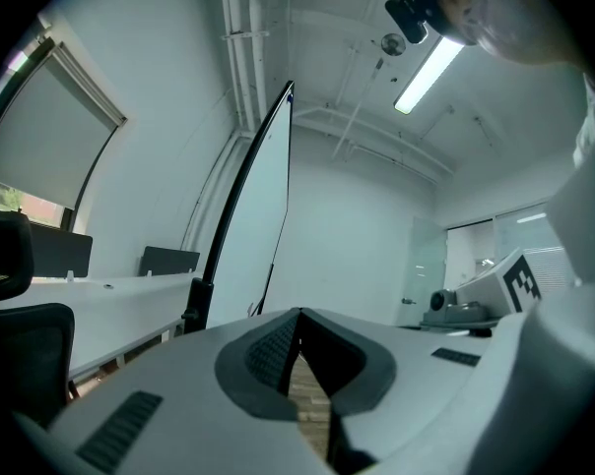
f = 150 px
Checking: how far is the point at (345, 191) from the point at (305, 270)? In metres, please. Answer in a sentence.
It comes to 1.34 meters.
am i right that the point at (319, 124) is further from camera than the point at (317, 130)
True or false?
false
Give me the range from the camera to the point at (345, 191). In metres, please. Answer in a sentence.
The point at (345, 191) sits about 2.17 meters away.
camera to the point at (342, 261) distance pls
In metres, please. Tell me briefly.
Somewhere near 2.02 meters.
Tell me the distance from the camera to the point at (317, 144). In metres, please. Answer in a sentence.
It's roughly 2.25 meters from the lens.
How far back from the lens is the point at (305, 270)? In metres, please. Tell me briefly.
Approximately 1.95 meters.
I'd like the distance from the camera to the point at (356, 256). In metres, please. Tell me briefly.
Approximately 2.05 meters.
